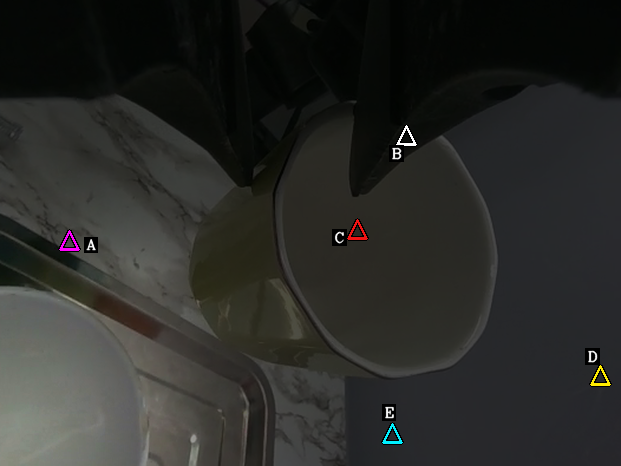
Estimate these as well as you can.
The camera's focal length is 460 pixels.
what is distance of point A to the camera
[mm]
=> I'd estimate 272 millimeters.
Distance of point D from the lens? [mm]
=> Roughly 394 millimeters.
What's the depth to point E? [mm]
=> 465 millimeters, roughly.
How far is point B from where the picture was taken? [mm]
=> The camera is 99 millimeters from point B.
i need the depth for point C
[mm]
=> Its depth is about 188 millimeters.
